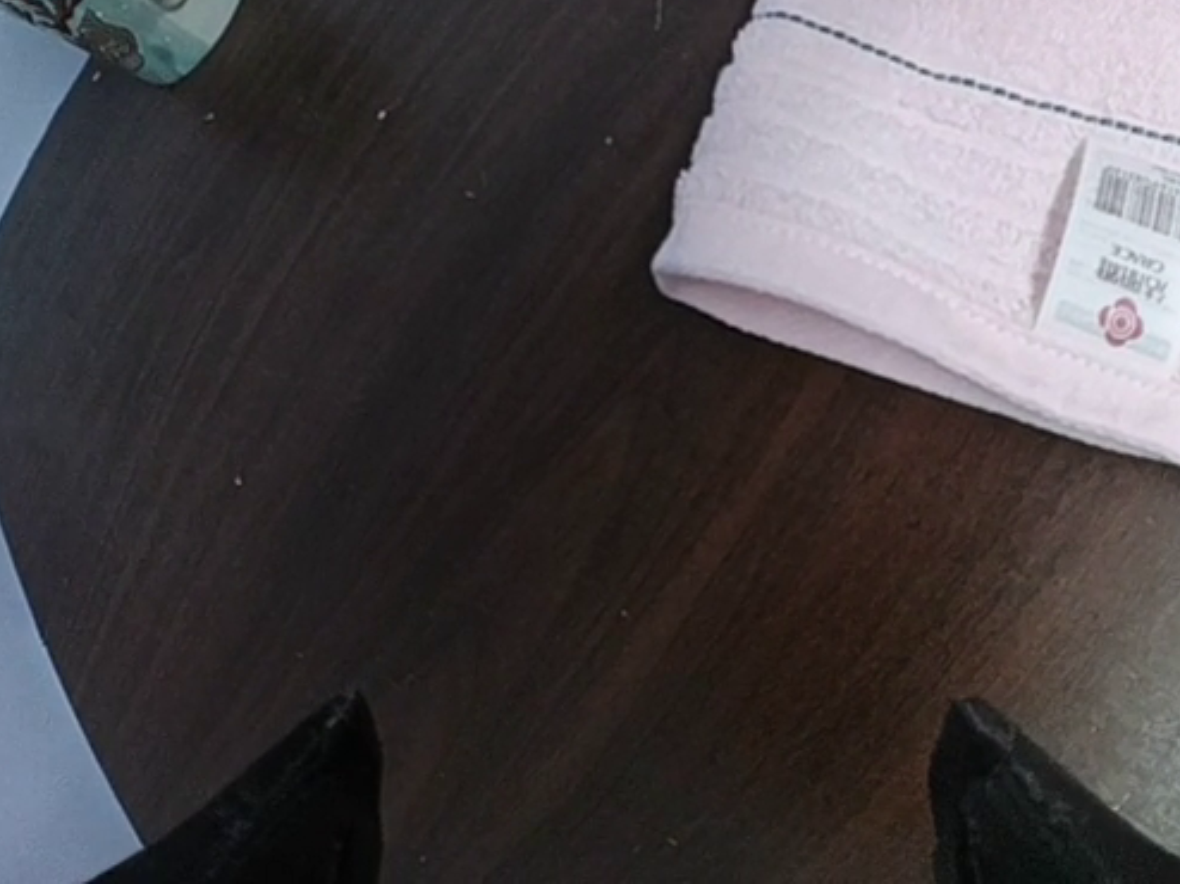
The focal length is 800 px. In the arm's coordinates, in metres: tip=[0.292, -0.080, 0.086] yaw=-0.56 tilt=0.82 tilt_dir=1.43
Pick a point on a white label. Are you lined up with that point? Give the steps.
White label: at (1121, 297)
Going straight down, the gripper lands at: (795, 684)
Offset right in the image ≈ 0.074 m
Offset up in the image ≈ 0.074 m
Image right, in the arm's axes = (cos(yaw), sin(yaw)) = (cos(-0.56), sin(-0.56)) = (0.847, -0.531)
Image up, in the arm's axes = (-sin(yaw), cos(yaw)) = (0.531, 0.847)
Move = offset right * image right + offset up * image up = 0.074 * (0.847, -0.531) + 0.074 * (0.531, 0.847) = (0.102, 0.023) m
Target = tip + move = (0.292, -0.080) + (0.102, 0.023) = (0.394, -0.057) m
Distance to move = sqrt(0.102^2 + 0.023^2) = 0.105 m
Lined up (within 0.02 m)? 0.105 >= 0.02, so no
